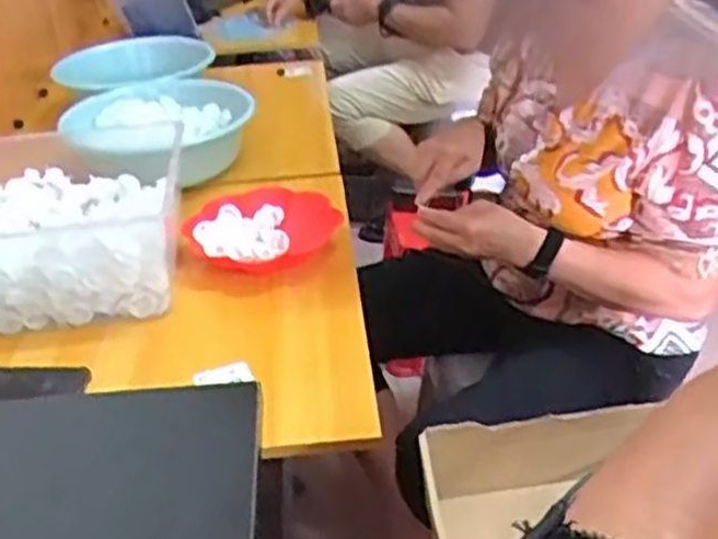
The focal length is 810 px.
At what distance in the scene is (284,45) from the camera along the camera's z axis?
200.2 cm

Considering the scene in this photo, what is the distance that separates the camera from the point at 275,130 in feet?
6.110

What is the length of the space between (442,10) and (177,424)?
164.5 cm

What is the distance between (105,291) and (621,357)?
634mm

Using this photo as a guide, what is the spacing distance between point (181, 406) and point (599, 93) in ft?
2.507

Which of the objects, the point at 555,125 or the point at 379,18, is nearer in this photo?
the point at 555,125

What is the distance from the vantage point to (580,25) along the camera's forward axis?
3.153 ft

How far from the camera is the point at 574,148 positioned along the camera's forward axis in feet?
3.175

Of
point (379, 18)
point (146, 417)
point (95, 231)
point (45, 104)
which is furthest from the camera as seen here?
point (379, 18)

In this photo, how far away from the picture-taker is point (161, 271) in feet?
3.057

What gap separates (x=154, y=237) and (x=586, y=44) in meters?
0.549

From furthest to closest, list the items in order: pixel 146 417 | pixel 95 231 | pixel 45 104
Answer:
pixel 45 104 > pixel 95 231 > pixel 146 417

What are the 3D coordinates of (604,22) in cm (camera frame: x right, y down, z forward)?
(26.9, -27.0, 90.0)

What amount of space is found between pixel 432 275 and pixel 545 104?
0.285 meters

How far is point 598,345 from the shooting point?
1044 mm

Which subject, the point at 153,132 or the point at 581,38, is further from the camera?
the point at 153,132

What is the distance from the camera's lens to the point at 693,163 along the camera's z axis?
0.868 metres

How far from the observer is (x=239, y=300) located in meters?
0.975

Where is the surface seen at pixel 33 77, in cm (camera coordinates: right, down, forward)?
(-66.3, -39.1, 163.9)

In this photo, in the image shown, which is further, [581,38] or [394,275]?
[394,275]

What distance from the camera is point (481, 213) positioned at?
3.110 feet

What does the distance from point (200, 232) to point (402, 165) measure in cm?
105.7

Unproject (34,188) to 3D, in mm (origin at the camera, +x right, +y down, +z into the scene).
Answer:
(-440, -109, 1092)
